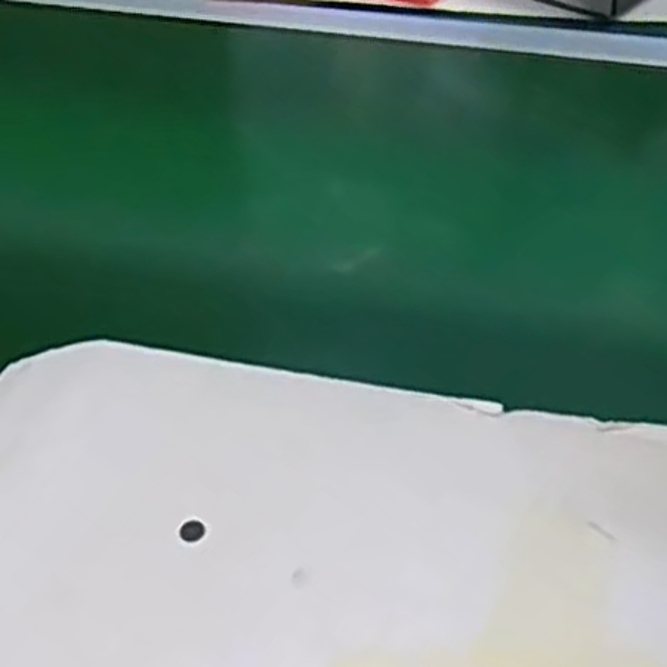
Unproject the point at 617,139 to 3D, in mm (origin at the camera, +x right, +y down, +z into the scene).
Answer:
(367, -251, 1253)

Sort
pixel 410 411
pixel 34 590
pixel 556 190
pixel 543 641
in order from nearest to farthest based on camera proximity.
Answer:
pixel 543 641
pixel 34 590
pixel 410 411
pixel 556 190

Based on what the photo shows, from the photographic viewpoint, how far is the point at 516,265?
1350 mm

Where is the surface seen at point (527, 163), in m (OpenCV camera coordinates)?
(0.259, -0.227, 1.301)

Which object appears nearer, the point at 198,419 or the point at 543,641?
the point at 543,641

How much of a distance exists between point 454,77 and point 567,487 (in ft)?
3.082

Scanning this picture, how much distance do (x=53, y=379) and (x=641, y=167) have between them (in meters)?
0.957

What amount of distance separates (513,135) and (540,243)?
15.2cm

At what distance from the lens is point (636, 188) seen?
4.146 feet

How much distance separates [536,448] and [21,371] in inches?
10.14

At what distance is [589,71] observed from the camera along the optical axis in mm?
1235

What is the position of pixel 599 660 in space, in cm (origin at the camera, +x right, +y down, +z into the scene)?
(9.9, 12.2, 36.2)

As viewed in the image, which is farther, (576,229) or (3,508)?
(576,229)

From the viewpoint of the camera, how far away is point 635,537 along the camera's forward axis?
0.405 m

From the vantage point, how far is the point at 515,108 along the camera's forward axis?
4.190 feet

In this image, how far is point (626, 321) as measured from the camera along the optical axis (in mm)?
1309

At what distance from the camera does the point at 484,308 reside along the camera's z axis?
1.379 metres

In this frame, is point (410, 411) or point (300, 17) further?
point (300, 17)

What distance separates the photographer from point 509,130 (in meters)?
1.289

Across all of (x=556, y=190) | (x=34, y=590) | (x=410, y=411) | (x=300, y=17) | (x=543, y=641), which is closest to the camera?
(x=543, y=641)

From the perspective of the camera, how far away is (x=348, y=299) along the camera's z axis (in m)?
1.437

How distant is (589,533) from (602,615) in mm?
40

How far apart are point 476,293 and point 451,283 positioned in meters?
0.039
